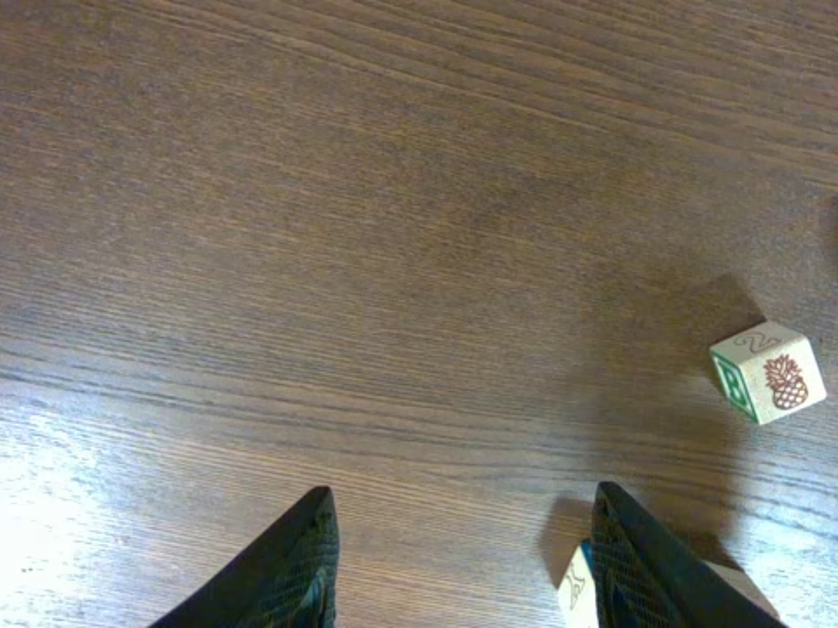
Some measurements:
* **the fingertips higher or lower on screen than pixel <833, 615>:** higher
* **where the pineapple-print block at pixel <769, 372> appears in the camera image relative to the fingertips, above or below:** above
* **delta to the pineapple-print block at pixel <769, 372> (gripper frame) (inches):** right 5, down 2, forward 5
